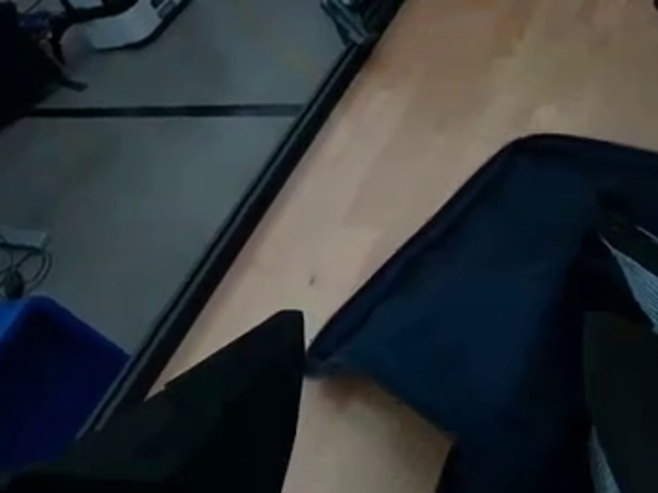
### How far away from the viewer does pixel (205, 85) sit? No need to be exact. Spell it out.
Two hundred eighty-nine centimetres.

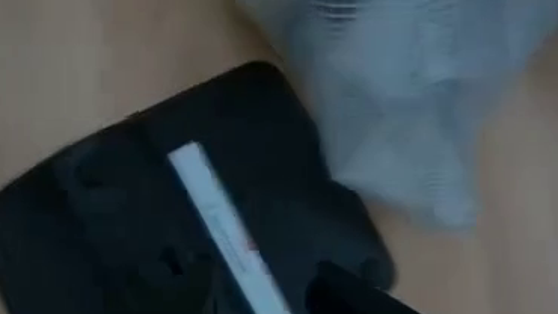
### How far away from the viewer does pixel (323, 24) sit? No need to be exact. Spell it out.
Eighteen centimetres.

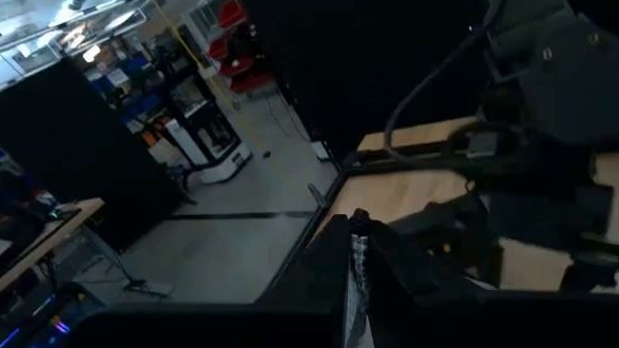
### How far away from the viewer does pixel (390, 64) sit? No need to be exact. Spell it out.
One hundred thirty-one centimetres.

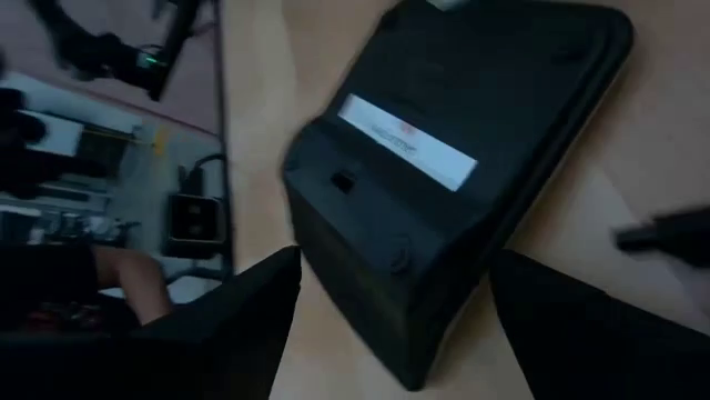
### How far away from the viewer does pixel (475, 229) sit? No need to be exact. Spell it out.
Ten centimetres.

